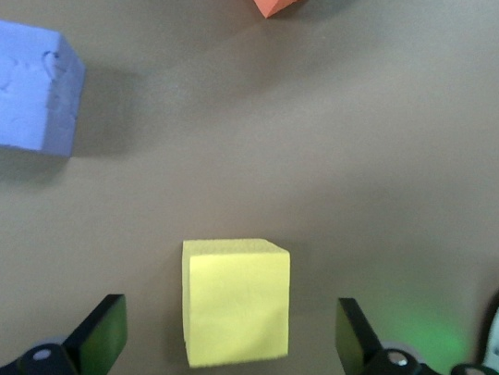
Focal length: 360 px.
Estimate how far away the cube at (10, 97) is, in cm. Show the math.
Real size ≈ 6.1 cm
Opposite edges: (3, 145), (23, 25)
Size in pixels = sqrt((23 - 3)^2 + (145 - 25)^2) = 122 px
Distance from the camera = focal length * real size / size in pixels = 360 * 6.1 / 122 = 18.0 cm
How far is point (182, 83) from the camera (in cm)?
25.5
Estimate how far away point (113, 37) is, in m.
0.24
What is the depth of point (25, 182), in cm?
22.8
